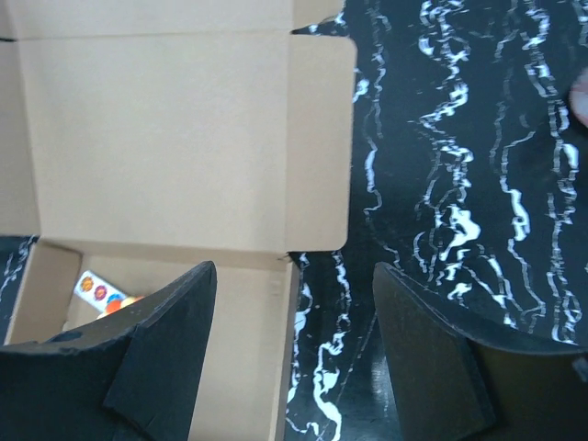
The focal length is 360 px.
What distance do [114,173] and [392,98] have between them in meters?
0.301

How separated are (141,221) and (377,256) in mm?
229

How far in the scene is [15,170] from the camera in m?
0.339

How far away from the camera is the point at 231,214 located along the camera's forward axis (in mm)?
311

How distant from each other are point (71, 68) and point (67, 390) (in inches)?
13.80

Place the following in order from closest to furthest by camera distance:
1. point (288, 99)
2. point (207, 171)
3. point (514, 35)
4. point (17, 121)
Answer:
point (288, 99) < point (207, 171) < point (17, 121) < point (514, 35)

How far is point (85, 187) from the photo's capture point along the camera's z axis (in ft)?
1.094

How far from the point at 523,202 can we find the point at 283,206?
0.789 feet

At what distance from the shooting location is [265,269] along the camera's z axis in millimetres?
373

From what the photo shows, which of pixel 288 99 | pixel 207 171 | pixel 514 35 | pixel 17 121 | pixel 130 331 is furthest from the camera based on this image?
pixel 514 35

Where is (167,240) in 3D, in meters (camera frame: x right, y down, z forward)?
(-0.119, 0.014, 0.328)

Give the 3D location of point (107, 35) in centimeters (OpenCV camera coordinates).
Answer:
(-16.3, -16.1, 30.3)

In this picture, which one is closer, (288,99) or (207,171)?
(288,99)

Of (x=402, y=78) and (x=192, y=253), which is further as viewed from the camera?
(x=402, y=78)

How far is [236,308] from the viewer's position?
0.369 m

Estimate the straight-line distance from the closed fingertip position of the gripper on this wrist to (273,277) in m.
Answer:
0.226

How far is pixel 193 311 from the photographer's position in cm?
11.6

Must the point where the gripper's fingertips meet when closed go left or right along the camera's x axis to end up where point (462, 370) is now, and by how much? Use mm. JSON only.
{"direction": "right", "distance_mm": 34}

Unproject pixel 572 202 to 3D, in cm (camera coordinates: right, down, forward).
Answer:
(26.6, -2.1, 34.4)

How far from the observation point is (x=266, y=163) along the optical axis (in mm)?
295

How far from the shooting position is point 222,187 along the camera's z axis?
1.011ft

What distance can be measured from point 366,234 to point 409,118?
0.141 meters

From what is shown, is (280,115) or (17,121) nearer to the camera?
(280,115)

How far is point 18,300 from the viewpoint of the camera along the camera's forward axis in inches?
13.44

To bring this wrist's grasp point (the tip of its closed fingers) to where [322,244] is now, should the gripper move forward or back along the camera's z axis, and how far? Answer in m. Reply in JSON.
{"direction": "forward", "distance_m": 0.145}

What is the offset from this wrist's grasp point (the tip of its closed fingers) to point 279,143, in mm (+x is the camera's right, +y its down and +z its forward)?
(-13, -84, 140)

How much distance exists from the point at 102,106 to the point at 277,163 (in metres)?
0.168
